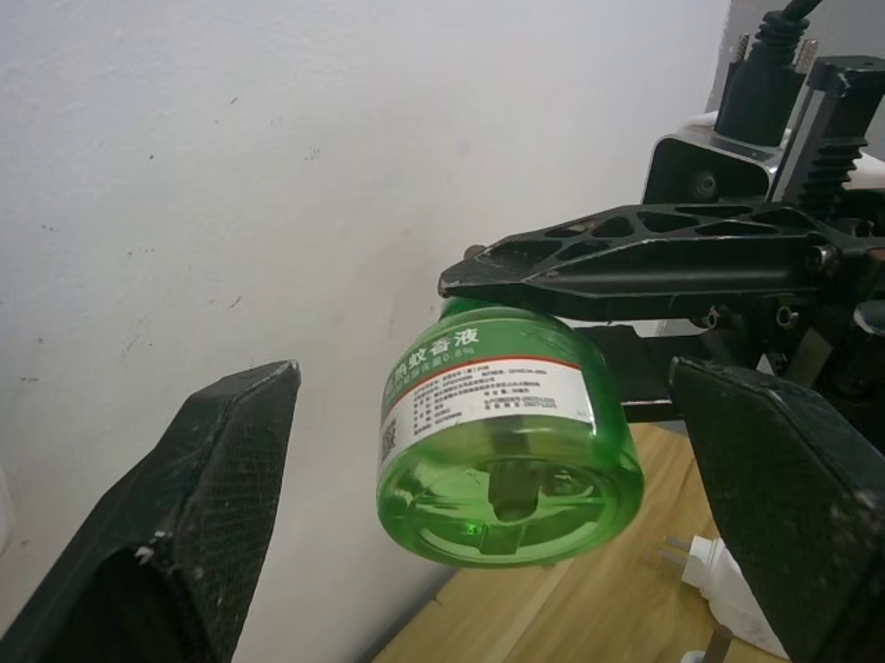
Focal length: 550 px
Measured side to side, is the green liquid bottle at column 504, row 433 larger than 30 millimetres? yes
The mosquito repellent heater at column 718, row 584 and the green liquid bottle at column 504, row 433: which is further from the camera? the mosquito repellent heater
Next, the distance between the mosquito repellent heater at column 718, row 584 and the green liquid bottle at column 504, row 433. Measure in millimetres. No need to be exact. 289 millimetres
